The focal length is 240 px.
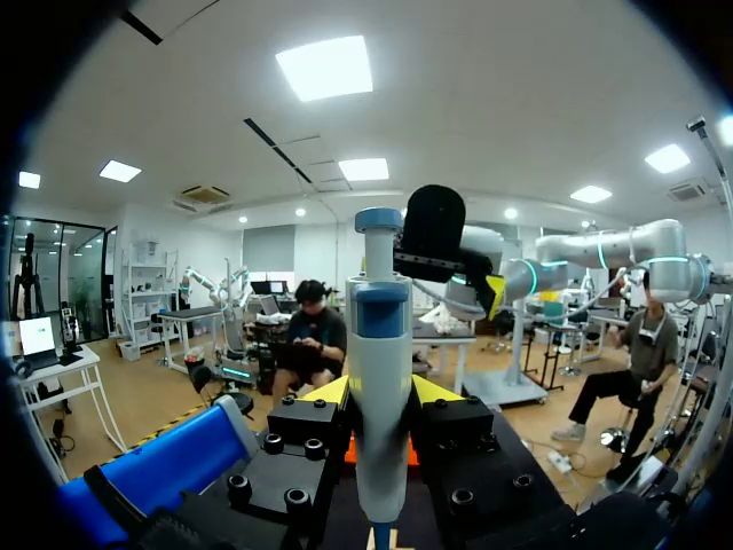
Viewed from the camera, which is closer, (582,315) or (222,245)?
(582,315)

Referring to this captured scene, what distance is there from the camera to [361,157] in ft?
8.659

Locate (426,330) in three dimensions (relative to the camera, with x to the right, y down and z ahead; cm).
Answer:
(39.4, 35.5, 193.9)

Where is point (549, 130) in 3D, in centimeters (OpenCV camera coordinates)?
(168.7, -155.2, 157.2)

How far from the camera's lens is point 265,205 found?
12.467ft

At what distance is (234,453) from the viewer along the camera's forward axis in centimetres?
19.4

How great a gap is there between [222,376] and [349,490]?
8.494 ft

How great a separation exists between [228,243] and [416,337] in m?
5.646

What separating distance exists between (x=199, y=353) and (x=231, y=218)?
11.449ft

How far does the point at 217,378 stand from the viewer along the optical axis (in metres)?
2.289

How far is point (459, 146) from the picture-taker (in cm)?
227.3

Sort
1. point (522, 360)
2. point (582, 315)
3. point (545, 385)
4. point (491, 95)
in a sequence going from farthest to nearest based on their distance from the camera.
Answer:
point (522, 360), point (582, 315), point (545, 385), point (491, 95)

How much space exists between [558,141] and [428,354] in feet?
11.178

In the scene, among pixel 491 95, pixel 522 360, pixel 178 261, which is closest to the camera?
pixel 491 95

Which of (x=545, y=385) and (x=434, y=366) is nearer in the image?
(x=545, y=385)

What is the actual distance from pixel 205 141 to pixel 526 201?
4.737 metres

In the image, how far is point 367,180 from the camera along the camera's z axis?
11.109 ft

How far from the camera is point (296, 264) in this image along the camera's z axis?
5.537 metres

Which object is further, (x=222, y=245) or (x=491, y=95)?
(x=222, y=245)

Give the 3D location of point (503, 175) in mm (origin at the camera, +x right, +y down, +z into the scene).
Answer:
(1776, -1580, 2870)

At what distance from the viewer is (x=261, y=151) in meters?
2.213

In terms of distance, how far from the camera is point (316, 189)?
360.2cm

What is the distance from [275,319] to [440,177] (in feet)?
9.382
